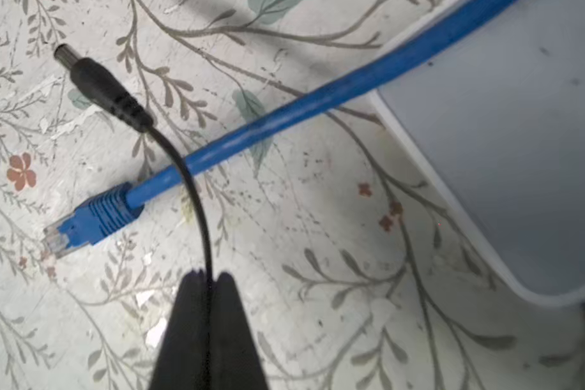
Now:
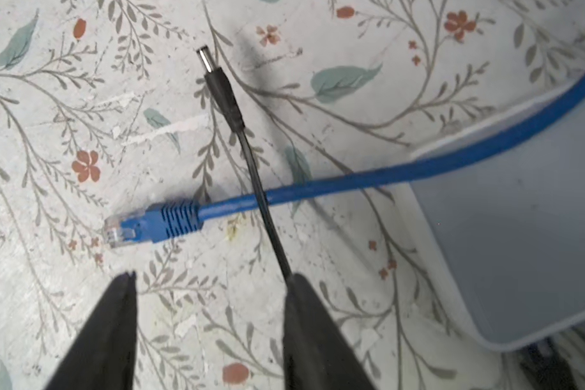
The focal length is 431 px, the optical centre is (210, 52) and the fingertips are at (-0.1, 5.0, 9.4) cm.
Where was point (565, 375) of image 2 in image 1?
out of view
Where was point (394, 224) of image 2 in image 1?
[388, 154]
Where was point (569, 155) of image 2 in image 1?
out of view
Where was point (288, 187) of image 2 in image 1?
[217, 143]
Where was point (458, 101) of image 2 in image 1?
out of view
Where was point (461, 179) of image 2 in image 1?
[450, 69]
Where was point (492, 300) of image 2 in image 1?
[531, 238]
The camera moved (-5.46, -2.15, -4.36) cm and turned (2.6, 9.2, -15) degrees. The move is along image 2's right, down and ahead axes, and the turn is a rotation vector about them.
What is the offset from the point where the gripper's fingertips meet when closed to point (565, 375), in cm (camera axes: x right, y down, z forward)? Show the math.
In image 1: out of view, so can't triangulate
Depth: about 15.3 cm
Right of the camera: about 12.7 cm
Down from the camera: about 10.8 cm
From the fingertips = (right, down, depth) - fingertips = (12.7, 10.8, 15.3) - (-0.1, 5.0, 9.4) = (12.8, 5.8, 5.9) cm
Would the fingertips close on that exact spot? no
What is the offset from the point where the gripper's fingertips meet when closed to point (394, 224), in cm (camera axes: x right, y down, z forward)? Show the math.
In image 1: (388, 154)
Lens distortion: small
Corrected for the turn = (388, 154) rotated by (-2.6, -9.2, 15) degrees = (281, 202)
Disparity in x = 281 - 394 = -113 px
Pixels from centre = 281 - 210 = 71 px
Depth = (focal length * move right - pixels from centre * move ahead) / disparity = (431 * (-5.46) - 71 * (-4.36)) / (-113) = (-2353.26 - (-309.56)) / (-113) = -2043.7 / (-113) = 18.1 cm
Right of the camera: about 7.8 cm
Down from the camera: about 6.8 cm
From the fingertips = (right, down, depth) - fingertips = (7.8, 6.8, 18.1) - (-0.1, 5.0, 9.4) = (7.9, 1.8, 8.7) cm
Would the fingertips close on that exact spot? no
